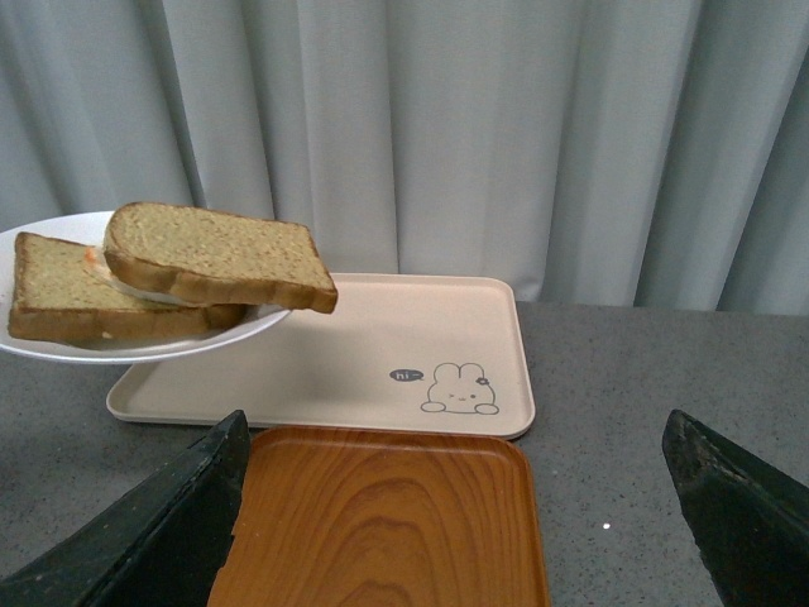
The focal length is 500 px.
Q1. How far in front of the tool tip does the plate at pixel x=85, y=353 sit along the tool axis, ignoring sideways offset in m? Return JSON.
A1. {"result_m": 0.162}

Q2. For alignment with the plate at pixel x=85, y=353, what lateral step should the arm take in m? Return JSON. Use signs: + is right.
A2. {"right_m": -0.195}

